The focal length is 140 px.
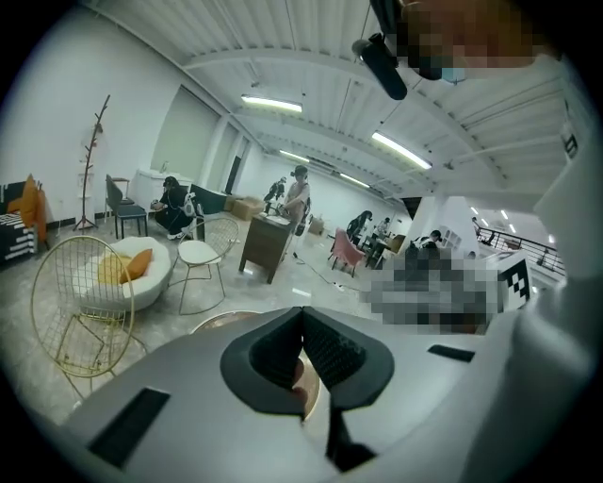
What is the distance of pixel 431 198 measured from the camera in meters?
2.94

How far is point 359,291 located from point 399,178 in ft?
11.74

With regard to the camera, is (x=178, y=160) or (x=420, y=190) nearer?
(x=178, y=160)

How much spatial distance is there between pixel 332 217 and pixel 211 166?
13.377 feet

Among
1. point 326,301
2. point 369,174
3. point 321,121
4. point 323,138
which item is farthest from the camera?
point 369,174

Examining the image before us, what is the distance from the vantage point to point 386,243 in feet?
13.35

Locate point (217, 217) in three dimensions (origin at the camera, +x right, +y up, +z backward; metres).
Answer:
(-2.075, 0.611, -3.311)

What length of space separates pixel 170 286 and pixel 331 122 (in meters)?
3.71

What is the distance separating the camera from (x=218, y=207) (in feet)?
11.53

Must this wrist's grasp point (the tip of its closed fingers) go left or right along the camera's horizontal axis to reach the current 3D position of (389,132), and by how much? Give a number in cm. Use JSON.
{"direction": "right", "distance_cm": 160.5}

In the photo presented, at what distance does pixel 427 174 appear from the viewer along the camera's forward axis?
8.609ft

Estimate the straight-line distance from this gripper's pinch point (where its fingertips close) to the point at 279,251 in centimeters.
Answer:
154.9

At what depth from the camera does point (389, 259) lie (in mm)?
3008

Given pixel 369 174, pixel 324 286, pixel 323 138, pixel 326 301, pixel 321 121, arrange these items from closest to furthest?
pixel 326 301 < pixel 324 286 < pixel 321 121 < pixel 323 138 < pixel 369 174

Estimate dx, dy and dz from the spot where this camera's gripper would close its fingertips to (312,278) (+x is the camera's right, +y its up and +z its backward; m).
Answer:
(0.204, -0.560, -2.205)

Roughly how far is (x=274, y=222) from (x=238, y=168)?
416.6cm

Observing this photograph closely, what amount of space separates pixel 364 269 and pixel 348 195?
251.4 centimetres

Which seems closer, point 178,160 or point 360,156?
point 178,160

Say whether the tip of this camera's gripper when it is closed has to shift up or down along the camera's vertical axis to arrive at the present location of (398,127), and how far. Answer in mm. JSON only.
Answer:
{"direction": "up", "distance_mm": 1936}

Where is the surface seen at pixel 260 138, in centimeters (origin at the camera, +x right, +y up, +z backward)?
(-132.9, 354.0, -419.9)

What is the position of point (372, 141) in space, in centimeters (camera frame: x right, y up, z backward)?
(156.5, 215.5, -250.5)

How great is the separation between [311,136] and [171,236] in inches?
153.68

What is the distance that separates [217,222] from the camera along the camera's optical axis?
2.99 meters

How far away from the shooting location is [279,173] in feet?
15.21

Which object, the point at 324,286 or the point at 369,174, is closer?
the point at 324,286

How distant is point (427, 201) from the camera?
10.107 feet

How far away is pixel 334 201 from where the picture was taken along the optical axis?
4764 millimetres
